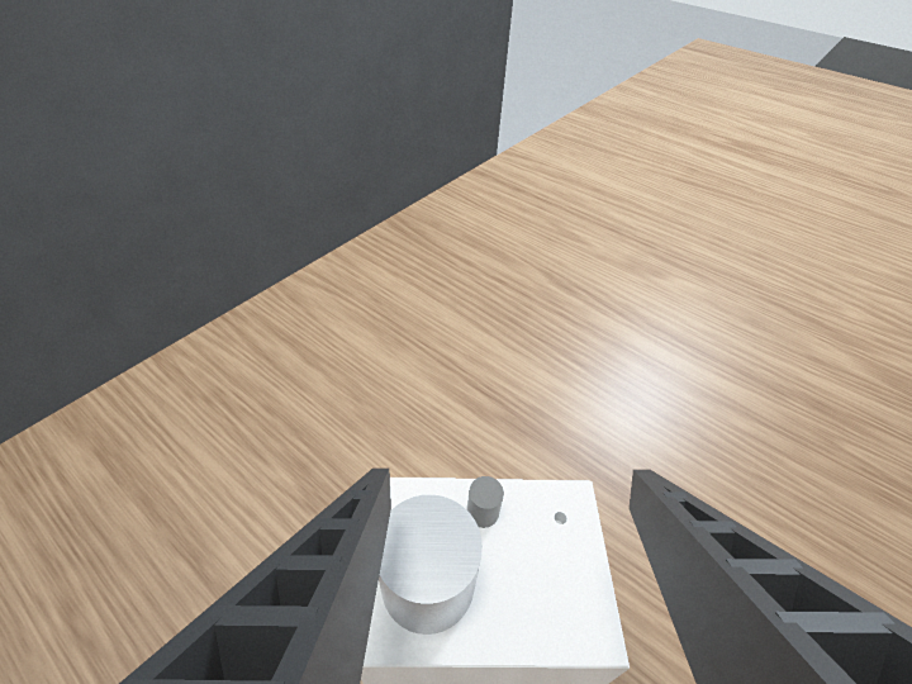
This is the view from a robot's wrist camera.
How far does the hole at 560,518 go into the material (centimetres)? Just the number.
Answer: 0.7
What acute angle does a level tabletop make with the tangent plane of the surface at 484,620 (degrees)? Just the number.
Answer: 0
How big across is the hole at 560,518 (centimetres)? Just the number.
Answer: 0.5
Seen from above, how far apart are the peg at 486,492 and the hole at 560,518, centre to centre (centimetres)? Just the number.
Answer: 2.7
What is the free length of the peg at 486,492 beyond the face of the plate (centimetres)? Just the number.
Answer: 1.4
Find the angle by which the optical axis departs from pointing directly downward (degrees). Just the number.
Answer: 43
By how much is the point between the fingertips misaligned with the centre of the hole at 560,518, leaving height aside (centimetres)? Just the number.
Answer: 3.2
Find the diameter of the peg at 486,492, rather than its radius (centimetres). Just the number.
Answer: 1.1
